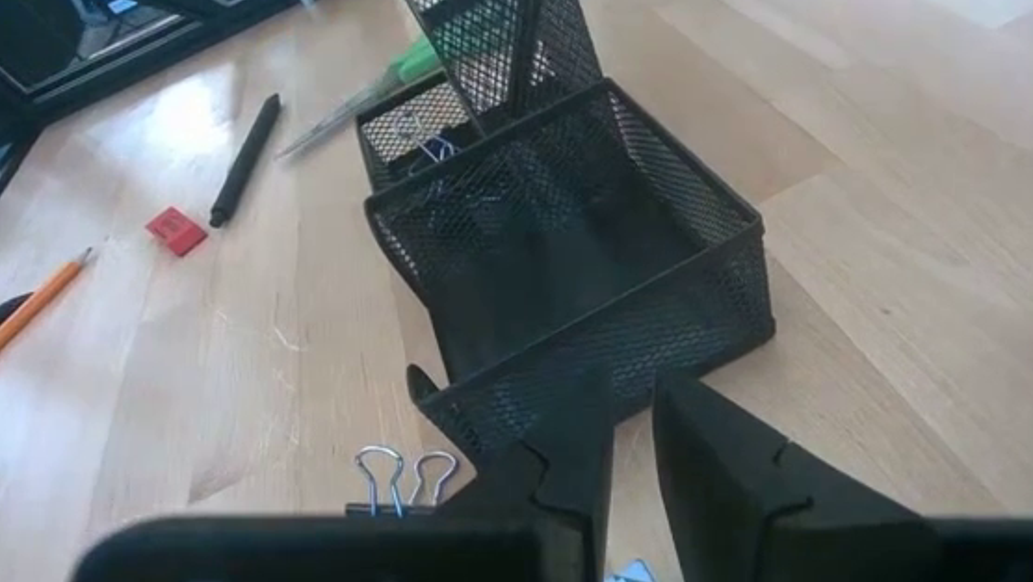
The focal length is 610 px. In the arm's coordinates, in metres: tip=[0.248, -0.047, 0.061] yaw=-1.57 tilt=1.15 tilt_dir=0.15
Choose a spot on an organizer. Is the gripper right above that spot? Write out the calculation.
Organizer: at (569, 240)
Where the gripper would land: (708, 553)
Gap right in the image ~ -0.038 m
Gap up in the image ~ 0.131 m
Image right, in the arm's axes = (cos(yaw), sin(yaw)) = (cos(-1.57), sin(-1.57)) = (0.001, -1.000)
Image up, in the arm's axes = (-sin(yaw), cos(yaw)) = (1.000, 0.001)
Move = gap right * image right + gap up * image up = -0.038 * (0.001, -1.000) + 0.131 * (1.000, 0.001) = (0.131, 0.038) m
Goal = tip + move = (0.248, -0.047) + (0.131, 0.038) = (0.379, -0.009) m
Distance to move = sqrt(0.131**2 + 0.038**2) = 0.136 m
Lined up (within 0.02 m)? 0.136 >= 0.02, so no
